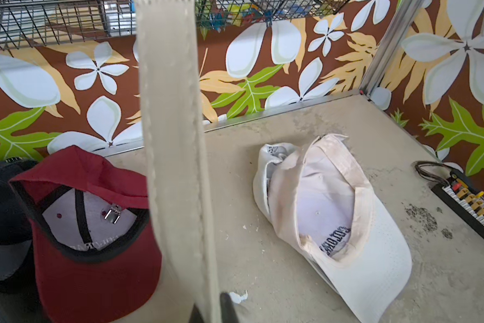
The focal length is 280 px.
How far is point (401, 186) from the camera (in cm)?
56.3
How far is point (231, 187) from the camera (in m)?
0.530
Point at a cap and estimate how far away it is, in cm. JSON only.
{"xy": [93, 248], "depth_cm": 41.6}
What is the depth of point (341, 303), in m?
0.409
